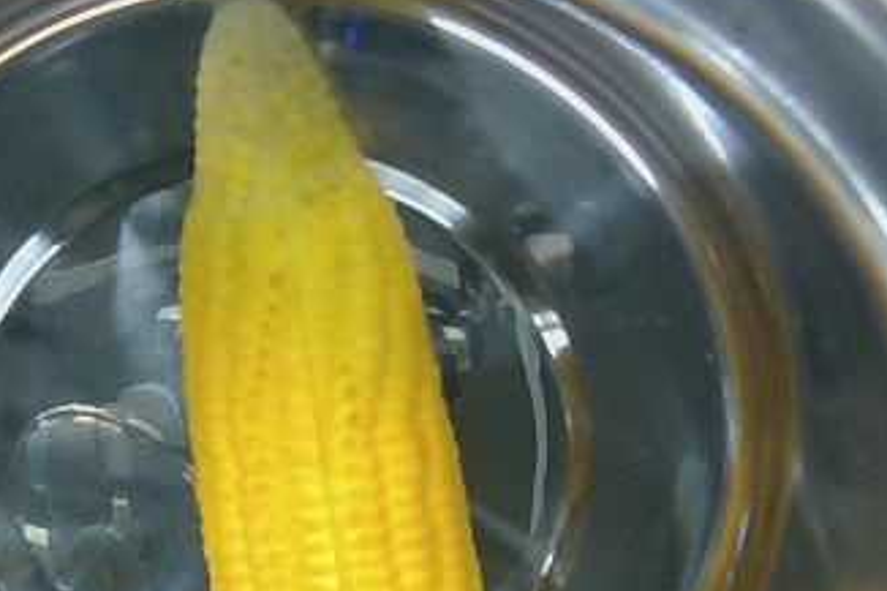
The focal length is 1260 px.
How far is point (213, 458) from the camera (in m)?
0.201
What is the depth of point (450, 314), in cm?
24.8
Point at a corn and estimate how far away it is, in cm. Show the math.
Pixel: (346, 584)
Endpoints: (203, 522), (460, 479)
Apparent span = sqrt((460 - 203)**2 + (522 - 479)**2) = 261 px
Actual span ~ 4.3 cm
Distance from the camera = focal length * actual span / apparent span = 1260 * 4.3 / 261 = 20.8 cm
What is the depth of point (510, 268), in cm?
24.2
